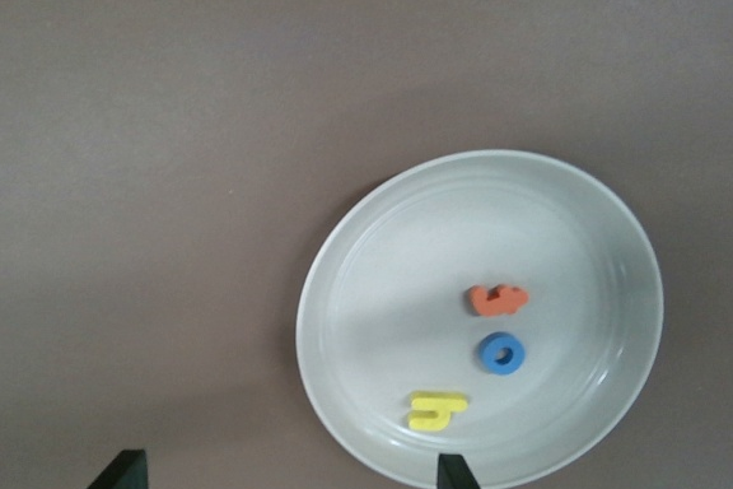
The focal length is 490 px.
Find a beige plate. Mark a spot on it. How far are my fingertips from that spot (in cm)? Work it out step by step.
Where the fingertips would meet: pixel (296, 464), depth ≈ 16.4 cm
Beige plate: pixel (351, 361), depth ≈ 28.8 cm
Forward = object depth − fingertip depth = 28.8 − 16.4 = 12.4 cm
Right of the fingertips ≈ 2.4 cm
Down from the fingertips ≈ -1.5 cm
Total distance = √(forward² + right² + down²) = √(12.4² + 2.4² + (-1.5)²) = 12.7 cm
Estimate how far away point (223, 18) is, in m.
0.248
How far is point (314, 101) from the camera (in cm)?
25.8
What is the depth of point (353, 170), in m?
0.268
